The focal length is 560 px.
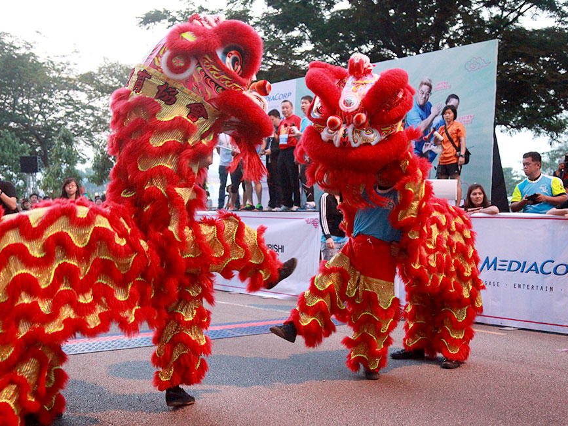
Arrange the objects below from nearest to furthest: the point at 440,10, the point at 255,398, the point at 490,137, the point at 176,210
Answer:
the point at 176,210 → the point at 255,398 → the point at 490,137 → the point at 440,10

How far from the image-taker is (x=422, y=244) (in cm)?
396

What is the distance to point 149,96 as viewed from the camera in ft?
9.80

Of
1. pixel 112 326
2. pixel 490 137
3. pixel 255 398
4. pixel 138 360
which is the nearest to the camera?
pixel 255 398

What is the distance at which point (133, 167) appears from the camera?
291 cm

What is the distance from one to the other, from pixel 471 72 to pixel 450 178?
5.37 ft

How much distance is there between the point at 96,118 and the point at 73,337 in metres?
31.5

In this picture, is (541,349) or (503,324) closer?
(541,349)

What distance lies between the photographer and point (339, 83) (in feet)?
12.8

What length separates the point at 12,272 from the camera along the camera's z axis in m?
2.40

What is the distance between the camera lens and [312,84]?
3.77 m

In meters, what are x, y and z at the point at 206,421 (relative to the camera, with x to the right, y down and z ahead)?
(-0.43, 1.14, 3.05)

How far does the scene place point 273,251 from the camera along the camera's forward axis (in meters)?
3.47

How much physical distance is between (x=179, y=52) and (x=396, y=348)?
3.25 metres

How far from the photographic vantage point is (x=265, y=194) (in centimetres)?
1130

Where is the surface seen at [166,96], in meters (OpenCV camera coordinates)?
(-0.63, -0.63, 3.00)

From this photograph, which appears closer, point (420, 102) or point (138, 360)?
point (138, 360)

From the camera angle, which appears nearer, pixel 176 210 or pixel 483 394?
pixel 176 210

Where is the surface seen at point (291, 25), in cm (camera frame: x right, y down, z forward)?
(22, -567, 1694)

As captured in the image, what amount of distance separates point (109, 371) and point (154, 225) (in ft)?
5.54

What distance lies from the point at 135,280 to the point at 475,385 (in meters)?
2.48

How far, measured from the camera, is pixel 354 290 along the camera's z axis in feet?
12.8

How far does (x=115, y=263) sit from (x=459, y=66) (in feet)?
24.3
